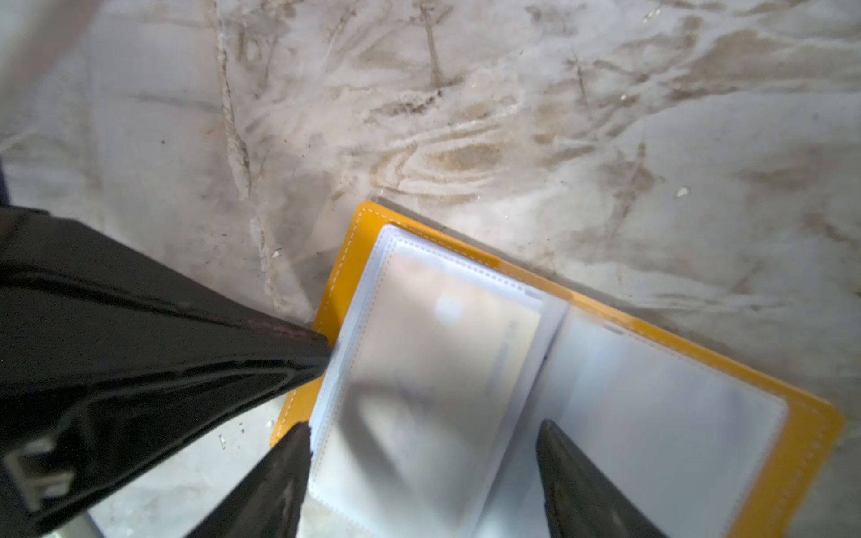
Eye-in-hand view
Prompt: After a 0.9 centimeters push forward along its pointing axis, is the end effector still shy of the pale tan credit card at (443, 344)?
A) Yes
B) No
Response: A) Yes

